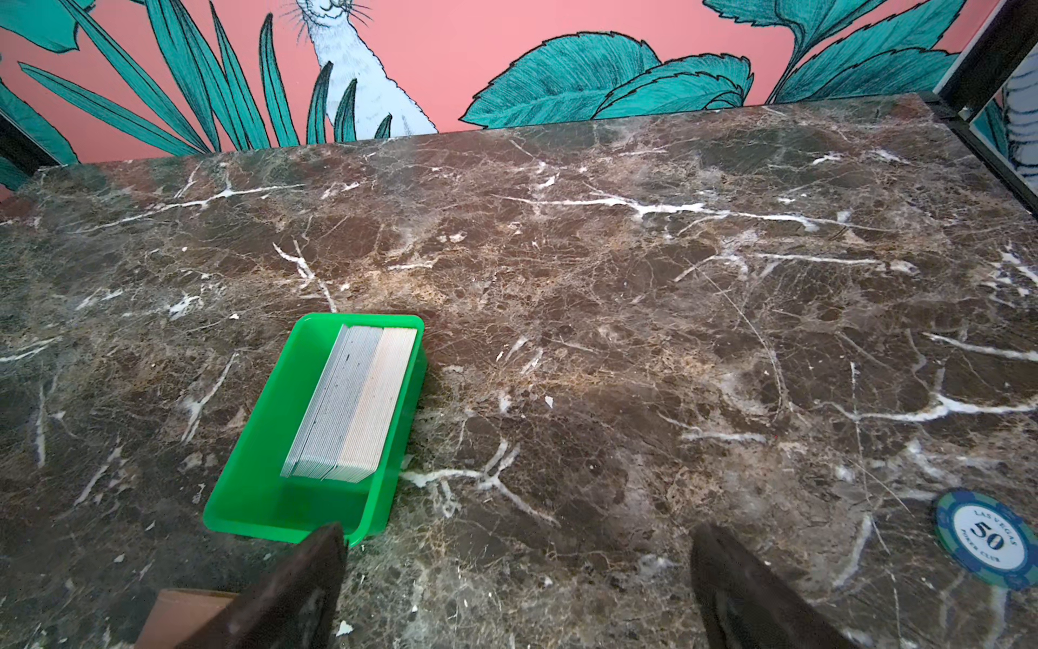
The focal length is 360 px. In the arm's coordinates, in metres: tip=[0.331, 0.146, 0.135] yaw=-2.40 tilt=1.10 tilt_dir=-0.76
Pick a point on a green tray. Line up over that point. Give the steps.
Green tray: at (264, 505)
Going straight down, the gripper lands at: (543, 582)
Error right in the image: about -0.164 m
Error up in the image: about 0.038 m
Image right, in the arm's axes = (cos(yaw), sin(yaw)) = (cos(-2.40), sin(-2.40)) = (-0.737, -0.675)
Image up, in the arm's axes = (-sin(yaw), cos(yaw)) = (0.675, -0.737)
Move = error right * image right + error up * image up = -0.164 * (-0.737, -0.675) + 0.038 * (0.675, -0.737) = (0.147, 0.083) m
New position = tip + move = (0.331, 0.146) + (0.147, 0.083) = (0.478, 0.229) m
Distance to move = sqrt(0.147^2 + 0.083^2) = 0.169 m
Lined up to begin with (within 0.02 m)? 0.169 >= 0.02, so no
